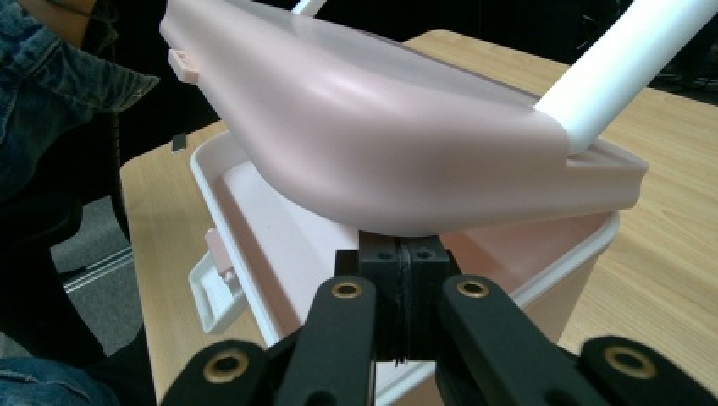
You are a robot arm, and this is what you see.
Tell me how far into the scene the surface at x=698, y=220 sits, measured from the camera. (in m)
The depth is 0.293m.
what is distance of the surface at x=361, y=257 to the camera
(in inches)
Maybe 3.1in.
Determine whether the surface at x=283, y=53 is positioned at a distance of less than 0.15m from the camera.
Yes.
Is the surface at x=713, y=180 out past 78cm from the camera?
No.
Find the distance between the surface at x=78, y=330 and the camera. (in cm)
45.0cm, roughly.
